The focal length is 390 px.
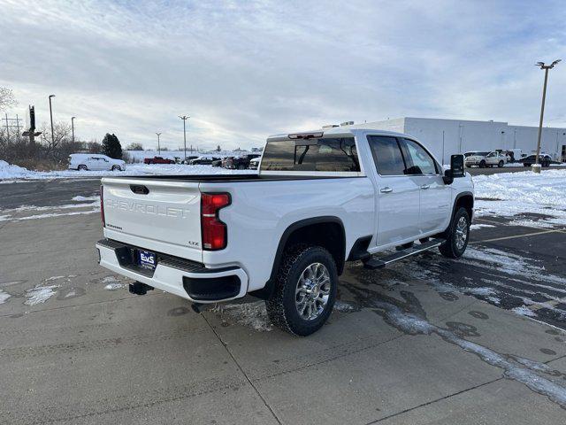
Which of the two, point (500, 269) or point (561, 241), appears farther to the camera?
point (561, 241)

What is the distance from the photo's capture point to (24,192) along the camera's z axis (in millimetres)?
17734

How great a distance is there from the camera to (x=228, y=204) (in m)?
2.99

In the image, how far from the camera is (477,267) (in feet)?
20.0

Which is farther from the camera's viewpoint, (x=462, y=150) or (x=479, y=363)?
(x=462, y=150)

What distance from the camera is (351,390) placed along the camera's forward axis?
2943mm

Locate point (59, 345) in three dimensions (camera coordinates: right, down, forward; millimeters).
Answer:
(-2036, 1213, 3594)

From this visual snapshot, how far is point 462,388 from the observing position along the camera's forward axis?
9.78 ft

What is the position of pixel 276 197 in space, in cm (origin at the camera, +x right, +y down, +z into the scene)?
(-6, -13, 335)

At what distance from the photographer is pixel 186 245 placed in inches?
124

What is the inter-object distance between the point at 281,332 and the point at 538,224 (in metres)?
8.73

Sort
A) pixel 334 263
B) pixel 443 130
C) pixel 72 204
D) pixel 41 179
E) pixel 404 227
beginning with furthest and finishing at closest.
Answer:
pixel 443 130
pixel 41 179
pixel 72 204
pixel 404 227
pixel 334 263

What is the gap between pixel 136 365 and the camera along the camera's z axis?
3.27 m

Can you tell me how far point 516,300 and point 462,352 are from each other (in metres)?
1.75

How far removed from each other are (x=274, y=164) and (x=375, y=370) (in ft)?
10.5

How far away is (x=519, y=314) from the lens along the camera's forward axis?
4.34 metres

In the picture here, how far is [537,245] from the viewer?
754 cm

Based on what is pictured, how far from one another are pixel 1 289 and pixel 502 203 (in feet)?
46.9

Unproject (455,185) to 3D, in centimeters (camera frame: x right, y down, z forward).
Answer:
(274, -43, 627)

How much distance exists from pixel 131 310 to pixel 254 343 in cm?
163

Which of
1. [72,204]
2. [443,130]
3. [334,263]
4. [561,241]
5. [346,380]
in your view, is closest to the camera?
[346,380]

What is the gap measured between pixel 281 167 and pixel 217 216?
261 cm

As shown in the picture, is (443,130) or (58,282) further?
(443,130)
